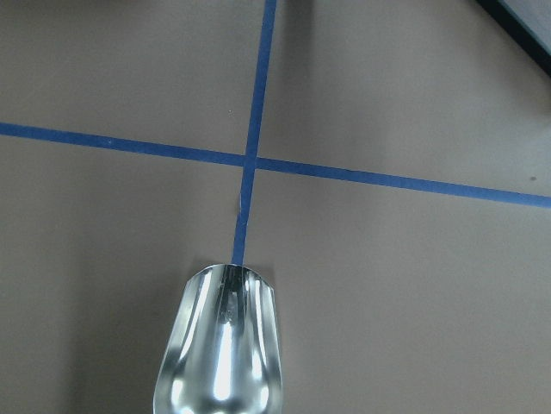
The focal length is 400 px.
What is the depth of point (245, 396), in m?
0.315
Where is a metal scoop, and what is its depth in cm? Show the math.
Pixel: (220, 366)
Opposite edges: (169, 339), (277, 339)
Span in the image = 277 - 169 = 108 px
Physical span ≈ 8.7 cm
Depth = focal length * physical span / span in the image = 400 * 8.7 / 108 = 32.2 cm
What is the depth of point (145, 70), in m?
0.338
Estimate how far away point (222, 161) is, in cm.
34.3
